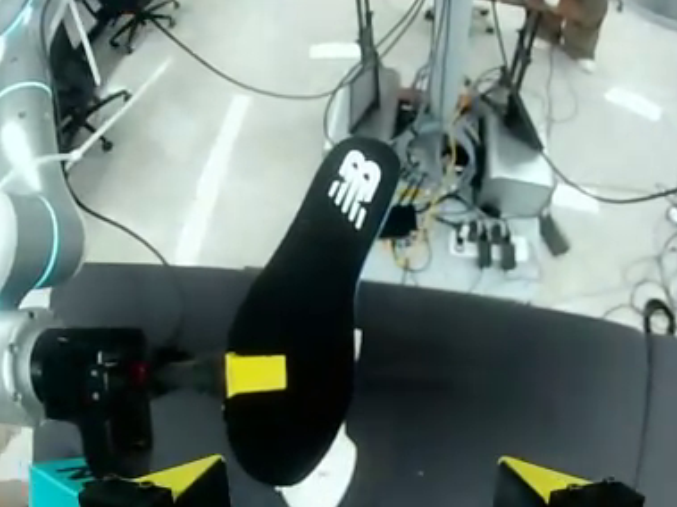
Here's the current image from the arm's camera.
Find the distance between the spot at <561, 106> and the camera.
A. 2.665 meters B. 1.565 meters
B
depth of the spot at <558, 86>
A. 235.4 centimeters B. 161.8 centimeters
B
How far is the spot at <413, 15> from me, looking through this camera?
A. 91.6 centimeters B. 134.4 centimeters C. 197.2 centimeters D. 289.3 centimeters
C
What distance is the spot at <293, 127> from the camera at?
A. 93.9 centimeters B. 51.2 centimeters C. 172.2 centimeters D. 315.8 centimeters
C
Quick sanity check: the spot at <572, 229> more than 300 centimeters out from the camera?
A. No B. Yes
A
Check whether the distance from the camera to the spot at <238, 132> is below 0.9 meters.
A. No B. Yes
A
